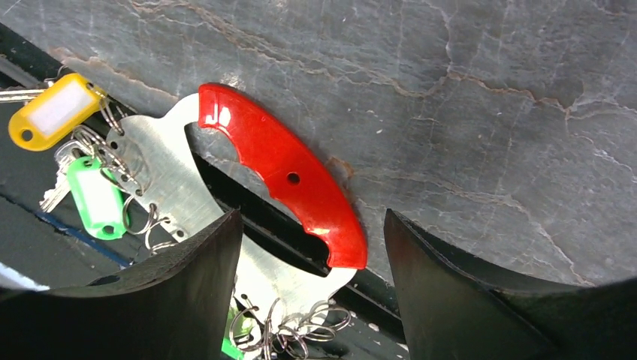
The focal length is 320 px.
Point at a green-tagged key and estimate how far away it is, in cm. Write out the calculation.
Position in the image: (96, 193)
Endpoints: (82, 157), (113, 239)
Size in the image = √((113 − 82)² + (239 − 157)²) = 88 px
True size ≈ 4.8 cm
Distance = focal length × true size ÷ size in the image = 320 × 4.8 ÷ 88 = 17.5 cm
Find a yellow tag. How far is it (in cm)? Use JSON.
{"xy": [62, 106], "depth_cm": 16.0}
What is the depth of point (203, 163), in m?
0.166
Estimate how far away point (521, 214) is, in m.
0.152
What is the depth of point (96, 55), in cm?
15.0
